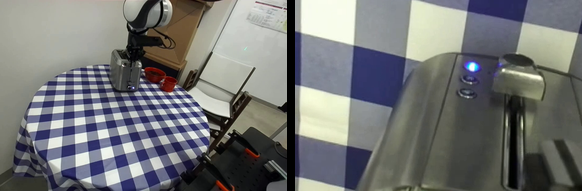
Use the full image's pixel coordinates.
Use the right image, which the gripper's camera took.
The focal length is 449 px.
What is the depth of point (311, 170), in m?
0.39
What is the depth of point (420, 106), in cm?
26.1
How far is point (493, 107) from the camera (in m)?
0.26
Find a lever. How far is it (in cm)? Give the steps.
Position in the image: (519, 83)
Edges: (496, 71), (544, 80)
Span in pixels = √((544 − 496)² + (80 − 71)²) = 49 px
True span ≈ 3.0 cm
Depth = focal length × true span / span in pixels = 449 × 3.0 / 49 = 27.5 cm
